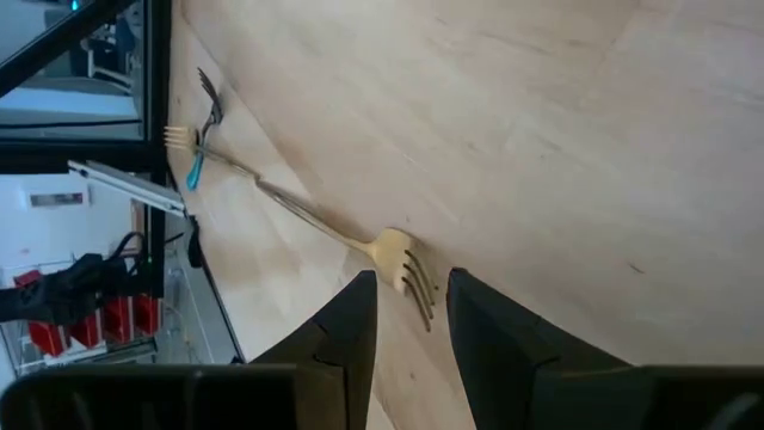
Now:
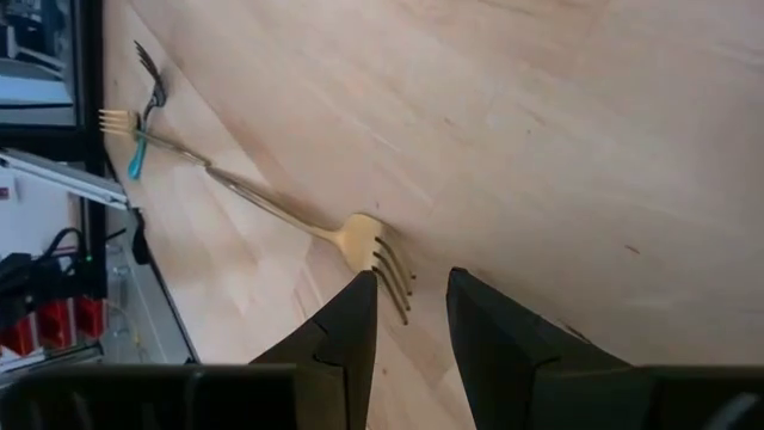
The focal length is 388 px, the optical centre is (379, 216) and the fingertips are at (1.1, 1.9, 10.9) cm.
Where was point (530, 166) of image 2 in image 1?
[544, 189]
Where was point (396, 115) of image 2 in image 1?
[425, 139]
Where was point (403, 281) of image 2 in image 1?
[428, 292]
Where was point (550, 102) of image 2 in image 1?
[562, 131]
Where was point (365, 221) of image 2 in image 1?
[397, 235]
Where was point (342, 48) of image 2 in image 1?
[377, 76]
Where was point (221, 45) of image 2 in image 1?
[272, 71]
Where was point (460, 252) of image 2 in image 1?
[479, 266]
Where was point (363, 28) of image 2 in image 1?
[397, 58]
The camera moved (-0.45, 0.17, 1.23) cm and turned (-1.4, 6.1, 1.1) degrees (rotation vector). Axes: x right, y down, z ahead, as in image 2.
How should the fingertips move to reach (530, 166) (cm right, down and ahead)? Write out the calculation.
Match in image 1: (544, 189)
Lens distortion: small
With the camera's turn undone = (544, 189) rotated by (1.4, -6.1, -1.1) degrees = (497, 178)
Shift in x = 497 - 530 = -33 px
Pixels from centre = 497 - 379 = 118 px
Depth = (focal length × move right - pixels from centre × move ahead) / shift = (388 × (-0.45) - 118 × 1.23) / (-33) = (-174.6 - 145.14) / (-33) = -319.74 / (-33) = 9.7 cm
Right of the camera = (x - centre x) × depth / focal length = (530 - 379) × 9.7 / 388 = 3.8 cm
Down from the camera = (y - centre y) × depth / focal length = (166 - 216) × 9.7 / 388 = -1.2 cm
Offset = (right, down, depth) - fingertips = (3.8, -1.2, 9.7) - (1.1, 1.9, 10.9) = (2.7, -3.1, -1.2) cm
If I closed now, would that point be between the fingertips? no
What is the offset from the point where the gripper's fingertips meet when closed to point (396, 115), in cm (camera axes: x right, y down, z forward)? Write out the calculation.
Match in image 1: (425, 139)
Lens distortion: small
With the camera's turn undone = (425, 139) rotated by (1.4, -6.1, -1.1) degrees = (382, 129)
Shift in x = 382 - 396 = -14 px
Pixels from centre = 382 - 379 = 3 px
Depth = (focal length × move right - pixels from centre × move ahead) / shift = (388 × (-0.45) - 3 × 1.23) / (-14) = (-174.6 - 3.69) / (-14) = -178.29 / (-14) = 12.7 cm
Right of the camera = (x - centre x) × depth / focal length = (396 - 379) × 12.7 / 388 = 0.6 cm
Down from the camera = (y - centre y) × depth / focal length = (115 - 216) × 12.7 / 388 = -3.3 cm
Offset = (right, down, depth) - fingertips = (0.6, -3.3, 12.7) - (1.1, 1.9, 10.9) = (-0.5, -5.2, 1.8) cm
If I closed now, would that point be between the fingertips? no
